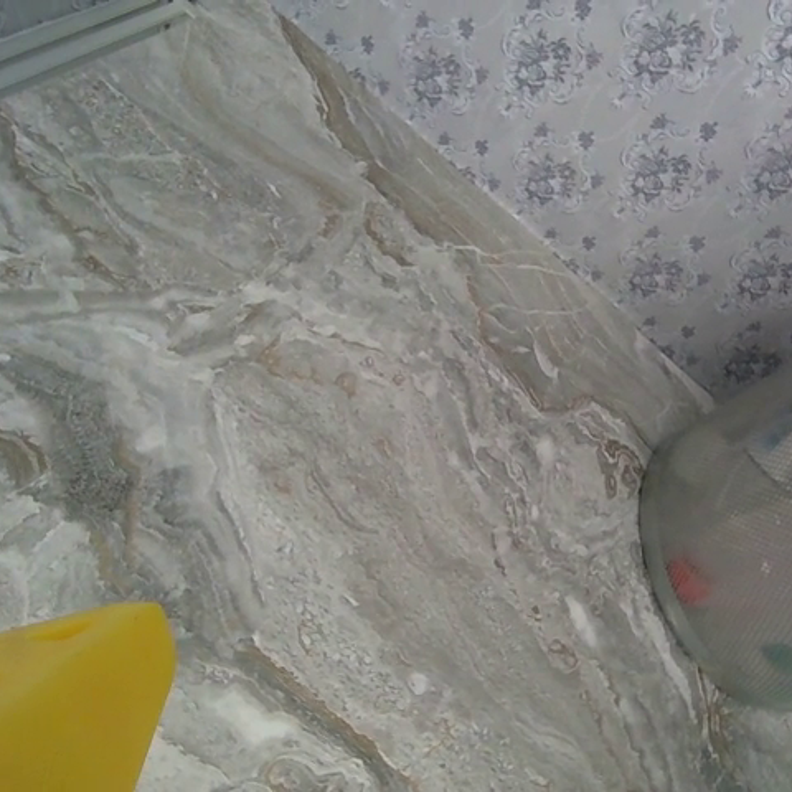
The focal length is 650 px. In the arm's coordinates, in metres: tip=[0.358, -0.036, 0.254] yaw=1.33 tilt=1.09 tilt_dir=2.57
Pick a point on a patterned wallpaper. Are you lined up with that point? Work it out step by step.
Patterned wallpaper: pixel (751, 165)
Where the gripper would land if lowered straight down: (184, 735)
Offset right in the picture ≈ 0.259 m
Offset up in the picture ≈ 0.350 m
Picture right, in the arm's axes = (cos(yaw), sin(yaw)) = (cos(1.33), sin(1.33)) = (0.238, 0.971)
Picture up, in the arm's axes = (-sin(yaw), cos(yaw)) = (-0.971, 0.238)
Move = offset right * picture right + offset up * picture up = 0.259 * (0.238, 0.971) + 0.350 * (-0.971, 0.238) = (-0.278, 0.335) m
Goal = tip + move = (0.358, -0.036) + (-0.278, 0.335) = (0.080, 0.299) m
Distance to move = sqrt((-0.278)^2 + 0.335^2) = 0.435 m
Lined up (within 0.02 m)? 0.435 >= 0.02, so no
